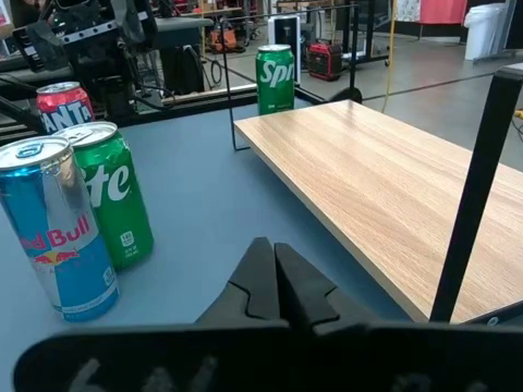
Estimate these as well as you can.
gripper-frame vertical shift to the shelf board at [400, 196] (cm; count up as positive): -4
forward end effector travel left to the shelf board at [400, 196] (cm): 17
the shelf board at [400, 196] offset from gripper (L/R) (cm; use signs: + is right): +11
